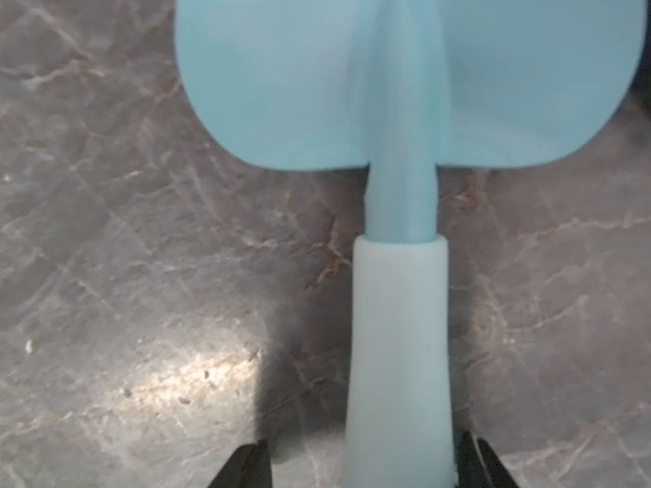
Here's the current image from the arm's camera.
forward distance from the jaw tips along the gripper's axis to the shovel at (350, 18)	0.6in.
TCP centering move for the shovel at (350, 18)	Left: 0.1in / up: 3.5in.
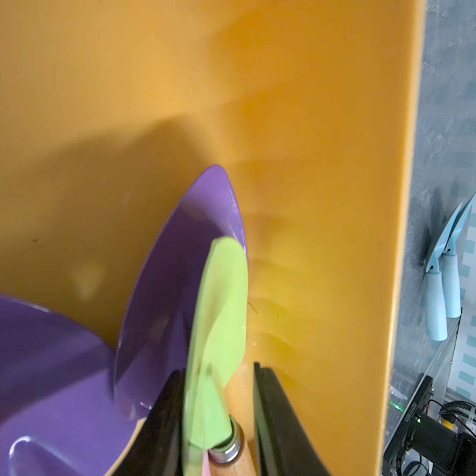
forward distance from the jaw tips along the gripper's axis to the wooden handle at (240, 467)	0.3in.
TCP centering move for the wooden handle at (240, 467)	Right: 0.4in / down: 2.7in.
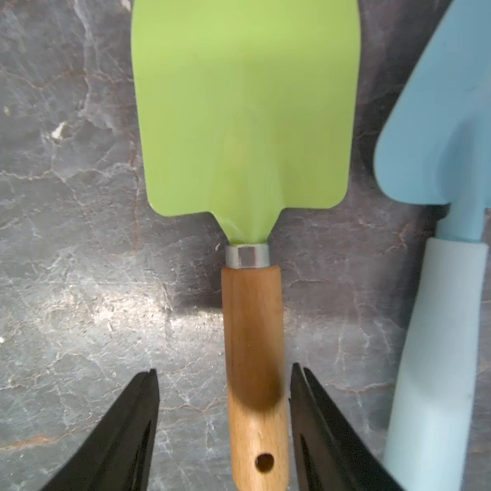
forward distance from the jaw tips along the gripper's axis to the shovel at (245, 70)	1.6in.
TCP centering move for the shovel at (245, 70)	Right: 0.3in / up: 3.7in.
